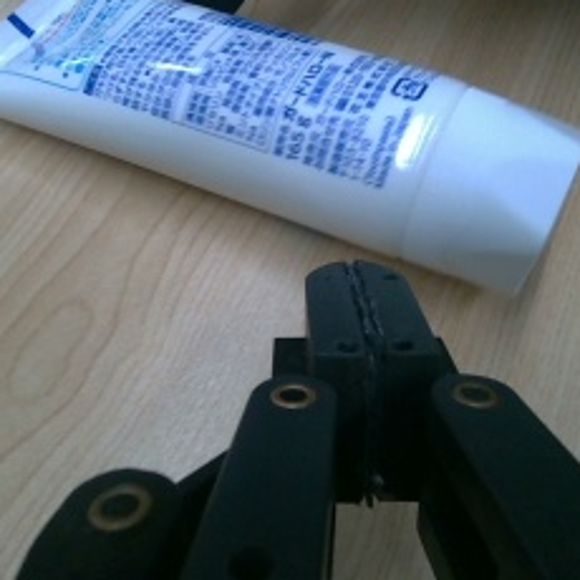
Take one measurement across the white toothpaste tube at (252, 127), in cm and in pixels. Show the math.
Actual span ≈ 4.0 cm
Edges: (229, 195), (286, 30)
Apparent span = √((286 − 229)² + (195 − 30)²) = 175 px
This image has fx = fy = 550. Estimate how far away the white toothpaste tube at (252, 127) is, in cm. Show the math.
Distance = focal length × actual span / apparent span = 550 × 4.0 / 175 = 12.6 cm
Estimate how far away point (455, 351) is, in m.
0.124
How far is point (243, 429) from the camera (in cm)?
6.6
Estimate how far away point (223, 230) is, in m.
0.136
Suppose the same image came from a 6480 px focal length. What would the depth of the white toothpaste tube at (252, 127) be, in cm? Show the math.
Distance = focal length × actual span / apparent span = 6480 × 4.0 / 175 = 148.1 cm
